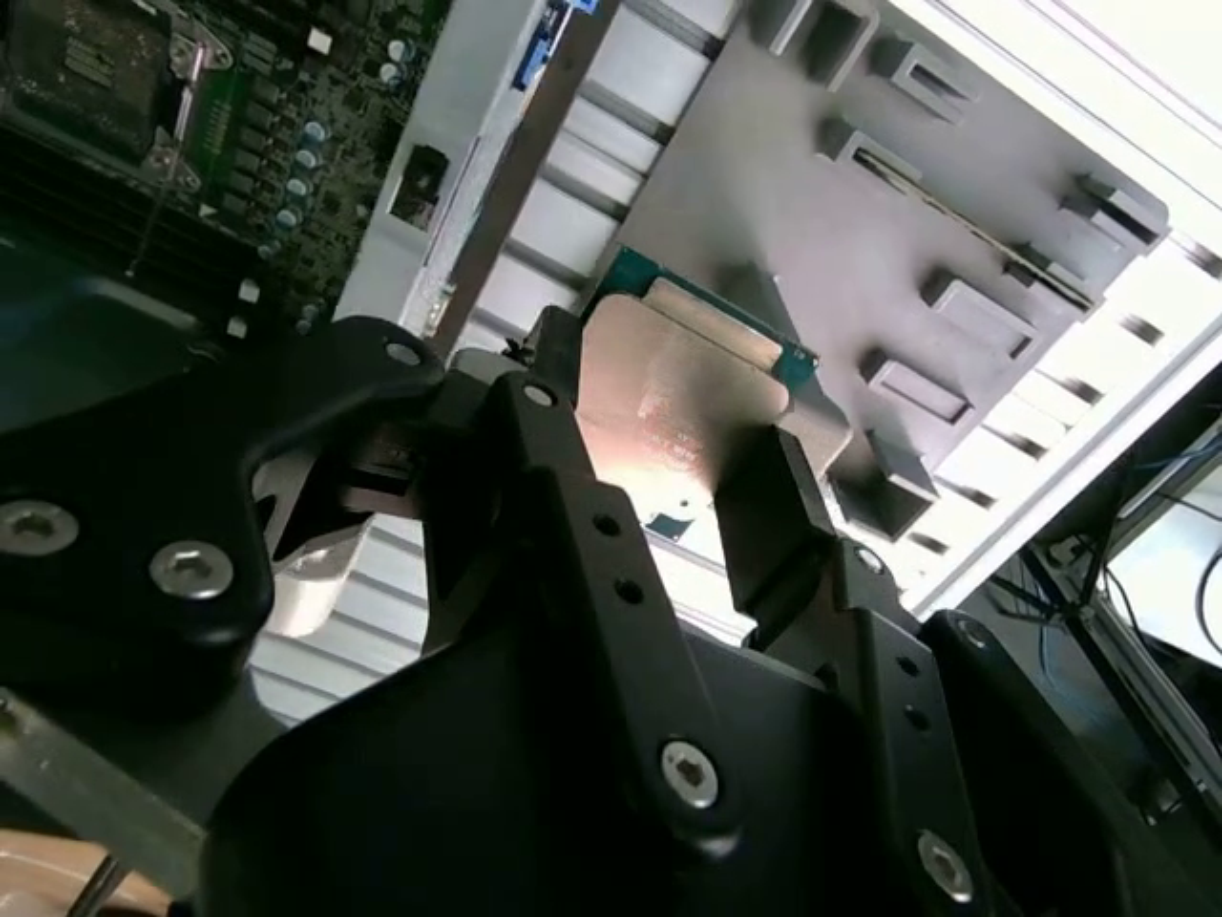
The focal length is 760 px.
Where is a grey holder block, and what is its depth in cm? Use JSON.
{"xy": [909, 65], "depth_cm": 29.3}
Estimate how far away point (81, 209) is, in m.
0.336
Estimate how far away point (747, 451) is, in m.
0.152
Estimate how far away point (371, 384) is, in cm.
9.7
